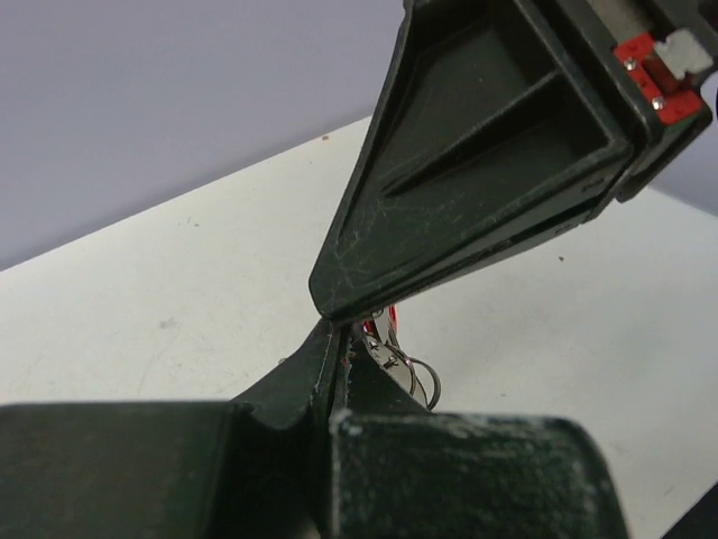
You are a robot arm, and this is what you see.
Input: What distance is the point at (39, 107) from the camera at? Give it in meters.
Output: Approximately 0.543 metres.
Input: Compute the norm of the vector from the point at (175, 67) to the point at (495, 253). Give it in meters.
Output: Approximately 0.626 metres.
Input: Range to the point at (506, 328)? Give it in meters.
Output: Approximately 0.460 metres.
Input: Estimate the distance that separates the point at (39, 107) and the point at (604, 166). Give it in meters.
Output: Approximately 0.661 metres.
Input: What is the distance between the camera and the point at (270, 398)? Give it in meters.
Output: Approximately 0.079 metres.
Input: Which of the point at (19, 198) and the point at (495, 253) is at the greater distance from the camera?
Output: The point at (19, 198).
Input: From where this photo was taken, how far away is the point at (604, 166)? Give it in meters.
Output: Approximately 0.094 metres.
